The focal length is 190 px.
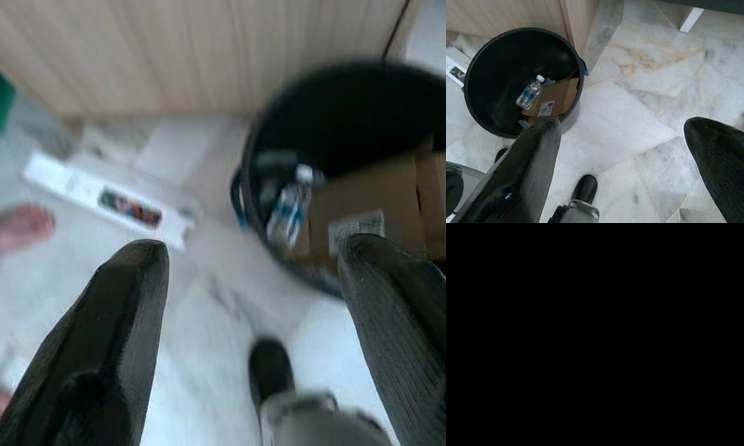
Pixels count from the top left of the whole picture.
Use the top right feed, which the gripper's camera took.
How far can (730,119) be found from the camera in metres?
0.710

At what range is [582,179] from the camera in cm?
64.9

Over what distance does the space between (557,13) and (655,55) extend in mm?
429

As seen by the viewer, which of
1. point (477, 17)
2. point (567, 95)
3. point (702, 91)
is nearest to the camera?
point (567, 95)

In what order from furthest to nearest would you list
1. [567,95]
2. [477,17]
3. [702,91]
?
[702,91]
[477,17]
[567,95]

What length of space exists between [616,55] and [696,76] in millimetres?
327

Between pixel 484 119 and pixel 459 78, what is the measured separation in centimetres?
41.9

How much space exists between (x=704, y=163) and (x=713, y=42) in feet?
2.848

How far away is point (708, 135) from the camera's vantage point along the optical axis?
79 mm

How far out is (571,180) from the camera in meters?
0.669

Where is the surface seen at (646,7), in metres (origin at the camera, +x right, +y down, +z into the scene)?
(0.223, -0.430, 0.811)

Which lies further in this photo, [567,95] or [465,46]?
[465,46]

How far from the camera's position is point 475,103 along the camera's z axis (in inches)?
18.61

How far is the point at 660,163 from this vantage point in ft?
2.223

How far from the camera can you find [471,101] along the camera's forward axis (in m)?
0.464

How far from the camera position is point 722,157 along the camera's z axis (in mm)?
70

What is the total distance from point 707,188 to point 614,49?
0.742 m

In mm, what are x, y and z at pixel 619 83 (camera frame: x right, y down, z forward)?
(99, -96, 743)

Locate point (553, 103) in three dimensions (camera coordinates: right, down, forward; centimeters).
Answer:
(-12.2, -1.4, 56.8)

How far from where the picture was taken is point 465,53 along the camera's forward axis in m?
0.793

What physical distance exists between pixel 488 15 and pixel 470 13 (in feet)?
0.211

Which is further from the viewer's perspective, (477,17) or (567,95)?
(477,17)

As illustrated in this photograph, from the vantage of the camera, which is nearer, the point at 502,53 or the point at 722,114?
the point at 502,53
